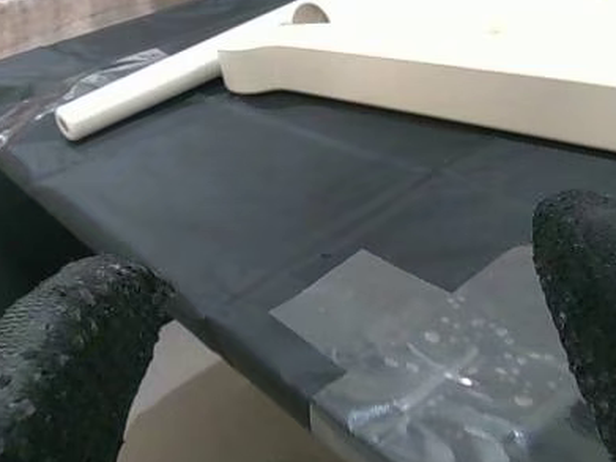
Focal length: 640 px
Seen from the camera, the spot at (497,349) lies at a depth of 223 mm.
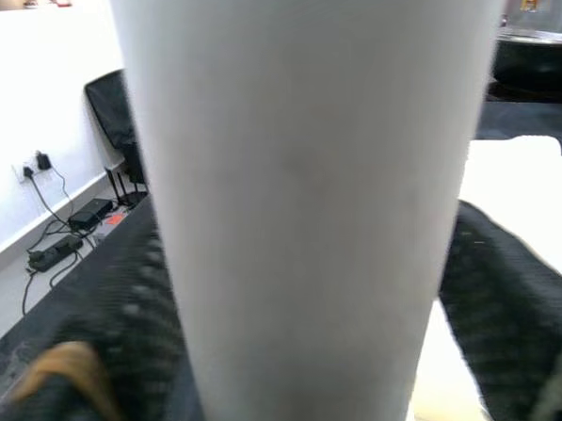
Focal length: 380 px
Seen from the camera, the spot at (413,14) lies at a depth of 46 mm.
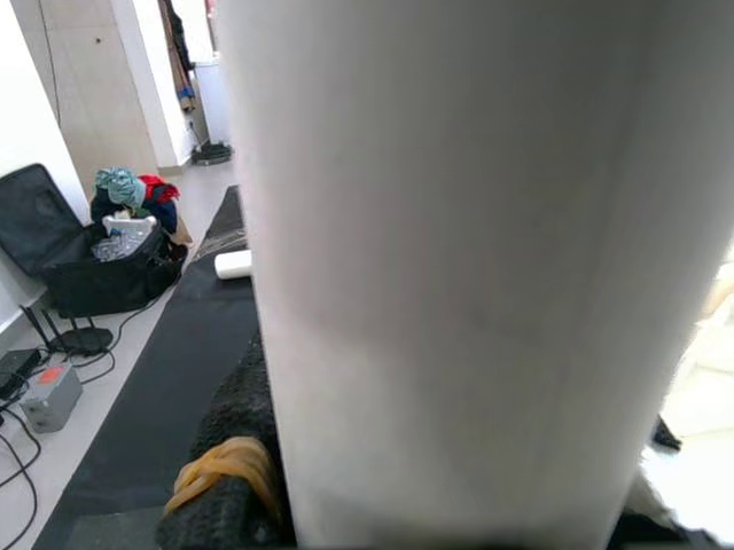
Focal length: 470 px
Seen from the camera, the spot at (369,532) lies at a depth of 63 mm.
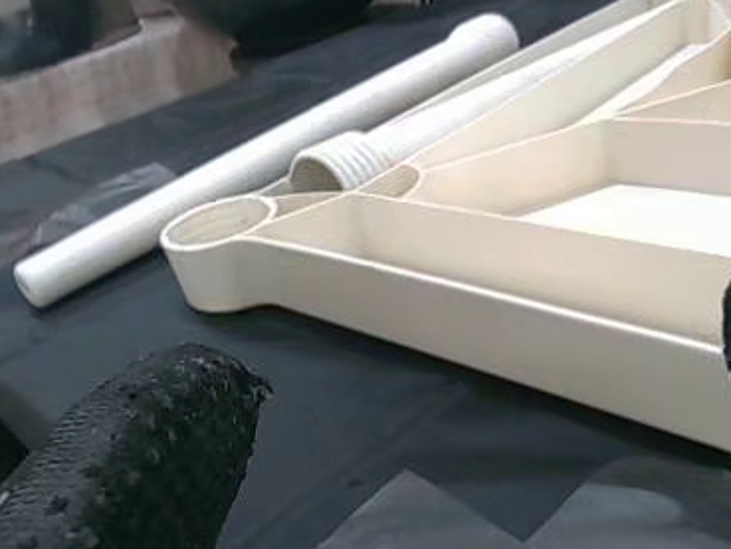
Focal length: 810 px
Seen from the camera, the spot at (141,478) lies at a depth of 73 mm.
